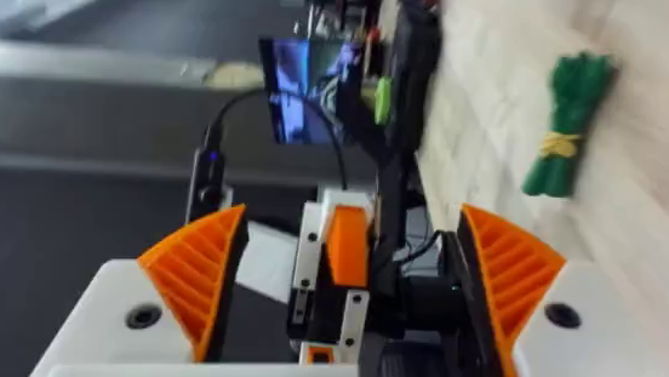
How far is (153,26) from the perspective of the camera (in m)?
5.244

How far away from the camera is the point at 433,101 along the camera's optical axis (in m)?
0.769

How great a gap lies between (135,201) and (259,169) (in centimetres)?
92.3

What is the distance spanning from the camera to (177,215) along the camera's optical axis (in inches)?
122.60

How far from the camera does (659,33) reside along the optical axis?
24.6 centimetres

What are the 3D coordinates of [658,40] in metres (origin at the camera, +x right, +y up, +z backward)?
(0.182, 0.083, -0.246)

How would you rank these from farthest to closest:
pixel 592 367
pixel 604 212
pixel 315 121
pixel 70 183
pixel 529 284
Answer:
pixel 70 183 → pixel 315 121 → pixel 604 212 → pixel 529 284 → pixel 592 367

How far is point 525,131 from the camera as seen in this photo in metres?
0.398

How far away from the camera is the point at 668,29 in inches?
9.44

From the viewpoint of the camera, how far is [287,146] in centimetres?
341.1

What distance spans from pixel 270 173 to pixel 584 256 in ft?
10.777

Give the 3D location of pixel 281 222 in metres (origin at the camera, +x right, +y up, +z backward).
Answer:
(-0.055, -0.035, -0.464)

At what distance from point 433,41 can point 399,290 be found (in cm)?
44.0

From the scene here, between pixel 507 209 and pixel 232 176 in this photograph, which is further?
pixel 232 176

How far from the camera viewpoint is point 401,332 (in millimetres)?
493

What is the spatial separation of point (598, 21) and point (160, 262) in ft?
1.039

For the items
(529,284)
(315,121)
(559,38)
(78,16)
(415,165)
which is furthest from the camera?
(78,16)

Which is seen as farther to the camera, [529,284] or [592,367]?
[529,284]

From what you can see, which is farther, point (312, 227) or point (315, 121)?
point (315, 121)

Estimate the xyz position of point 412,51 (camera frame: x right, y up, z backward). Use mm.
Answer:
(133, 233, -754)

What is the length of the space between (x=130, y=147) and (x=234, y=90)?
36.03 inches

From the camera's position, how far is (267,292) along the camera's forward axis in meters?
0.407

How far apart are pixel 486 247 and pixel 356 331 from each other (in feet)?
0.755
